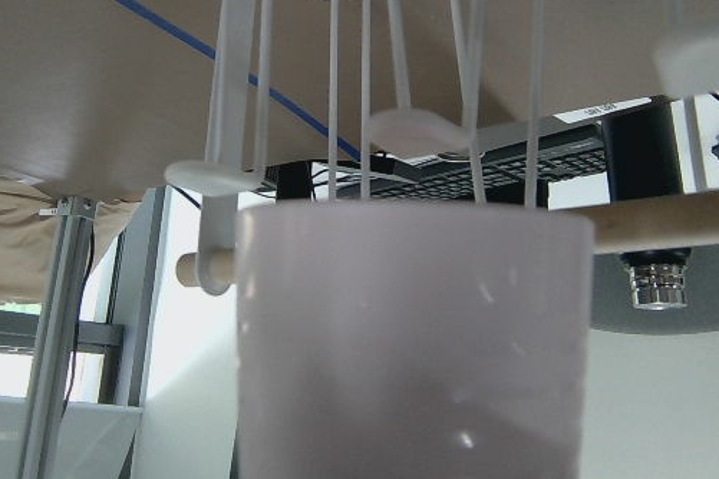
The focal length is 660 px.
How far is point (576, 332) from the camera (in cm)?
12.1
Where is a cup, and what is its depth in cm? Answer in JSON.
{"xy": [414, 333], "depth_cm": 10.8}
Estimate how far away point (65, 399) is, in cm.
73.1
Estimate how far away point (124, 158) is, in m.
0.662
